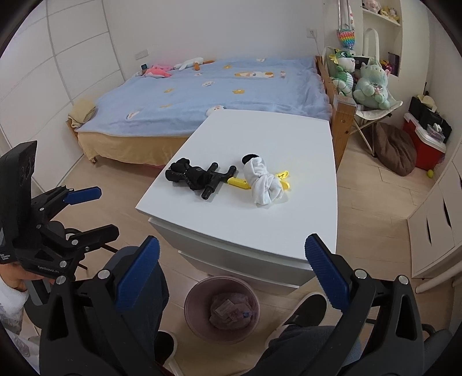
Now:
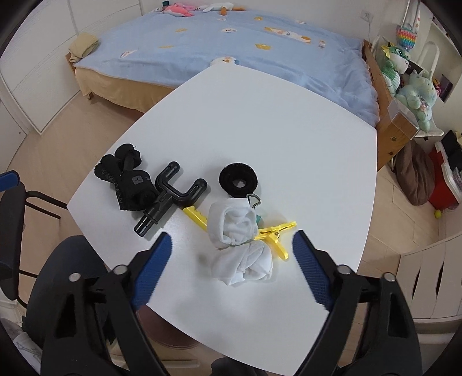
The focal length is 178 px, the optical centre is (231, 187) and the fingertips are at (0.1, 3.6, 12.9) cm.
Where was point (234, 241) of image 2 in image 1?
[259, 174]
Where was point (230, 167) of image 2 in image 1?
[246, 156]
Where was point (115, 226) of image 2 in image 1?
[184, 203]
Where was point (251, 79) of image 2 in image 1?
[240, 116]
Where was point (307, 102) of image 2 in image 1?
[278, 119]
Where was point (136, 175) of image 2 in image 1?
[197, 168]
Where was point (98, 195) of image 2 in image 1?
[166, 192]
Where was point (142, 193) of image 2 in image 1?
[204, 174]
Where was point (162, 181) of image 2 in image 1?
[211, 171]
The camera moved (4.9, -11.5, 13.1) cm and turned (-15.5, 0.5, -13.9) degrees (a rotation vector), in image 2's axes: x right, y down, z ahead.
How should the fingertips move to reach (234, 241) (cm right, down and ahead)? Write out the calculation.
Match in image 1: (259, 174)
Lens distortion: small
With the camera's turn undone = (259, 174) rotated by (15.5, -0.5, 13.9) degrees = (267, 131)
Parallax in y = 131 - 241 = -110 px
Pixels from centre = 131 - 187 = -56 px
Depth = (focal length * move down - pixels from centre * move ahead) / parallax = (178 * (-11.5) - (-56) * 13.1) / (-110) = (-2047 - (-733.6)) / (-110) = -1313.4 / (-110) = 11.9 cm
Right of the camera = (x - centre x) * depth / focal length = (234 - 231) * 11.9 / 178 = 0.2 cm
Down from the camera = (y - centre y) * depth / focal length = (241 - 187) * 11.9 / 178 = 3.6 cm
From the fingertips = (right, down, depth) - fingertips = (0.2, 3.6, 11.9) - (0.1, 3.6, 12.9) = (0.1, 0.0, -1.0) cm
Would the fingertips close on that exact spot? yes
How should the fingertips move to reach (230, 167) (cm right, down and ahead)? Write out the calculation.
Match in image 1: (246, 156)
Lens distortion: small
With the camera's turn undone = (246, 156) rotated by (15.5, -0.5, 13.9) degrees = (259, 108)
Parallax in y = 108 - 167 = -59 px
Pixels from centre = 108 - 187 = -79 px
Depth = (focal length * move down - pixels from centre * move ahead) / parallax = (178 * (-11.5) - (-79) * 13.1) / (-59) = (-2047 - (-1034.9)) / (-59) = -1012.1 / (-59) = 17.2 cm
Right of the camera = (x - centre x) * depth / focal length = (230 - 231) * 17.2 / 178 = -0.1 cm
Down from the camera = (y - centre y) * depth / focal length = (167 - 187) * 17.2 / 178 = -1.9 cm
From the fingertips = (right, down, depth) - fingertips = (-0.1, -1.9, 17.2) - (0.1, 3.6, 12.9) = (-0.2, -5.5, 4.3) cm
Would the fingertips close on that exact spot? no
